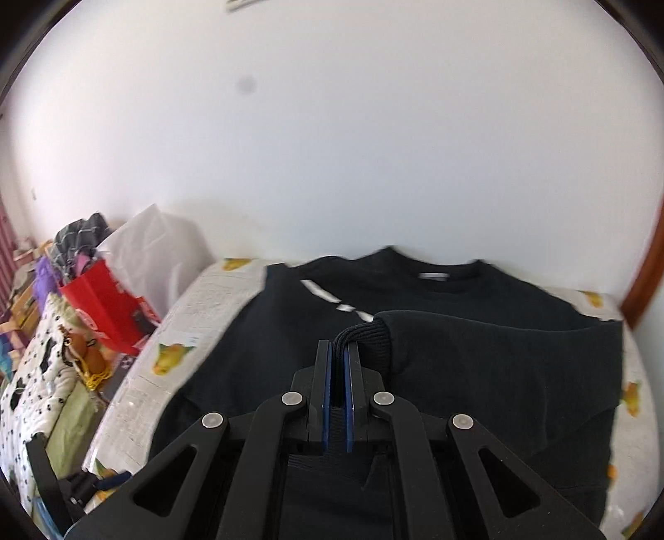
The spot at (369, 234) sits 425 millimeters from the camera.
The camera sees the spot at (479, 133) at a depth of 277 millimeters.
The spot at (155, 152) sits 391 millimeters from the camera.
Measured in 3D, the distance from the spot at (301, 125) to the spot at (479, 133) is 261 millimeters.
